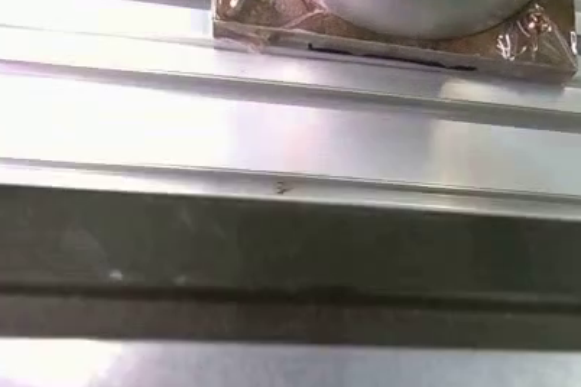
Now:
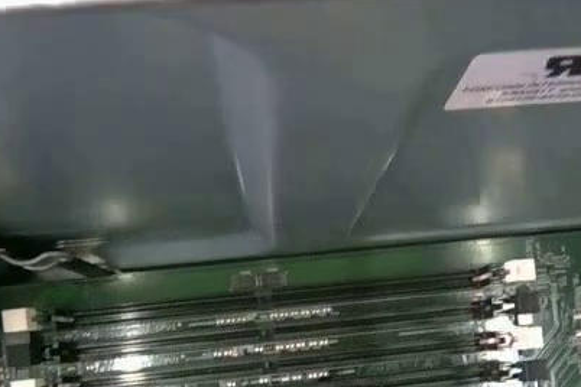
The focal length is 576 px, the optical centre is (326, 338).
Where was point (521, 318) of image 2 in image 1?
out of view
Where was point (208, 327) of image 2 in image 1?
out of view
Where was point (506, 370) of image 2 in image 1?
out of view
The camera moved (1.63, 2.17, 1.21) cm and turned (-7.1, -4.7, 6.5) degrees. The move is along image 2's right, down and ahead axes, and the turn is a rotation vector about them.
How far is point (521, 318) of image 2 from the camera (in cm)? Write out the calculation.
Same point in image 1: out of view, so can't triangulate
Depth by eye: about 17.3 cm
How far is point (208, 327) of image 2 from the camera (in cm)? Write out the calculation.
Same point in image 1: out of view, so can't triangulate
Depth by eye: about 18.1 cm
